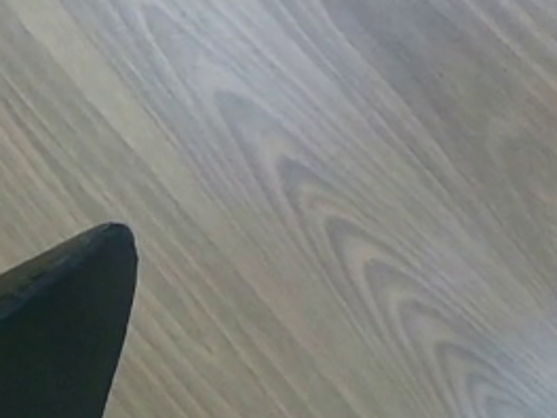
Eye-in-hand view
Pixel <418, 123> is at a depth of 11.7 inches.
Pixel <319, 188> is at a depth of 12.4 inches.
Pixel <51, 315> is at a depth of 4.7 inches.
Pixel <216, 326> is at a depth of 13.4 inches.
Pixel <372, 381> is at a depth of 12.6 inches.
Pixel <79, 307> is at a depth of 5.1 inches.
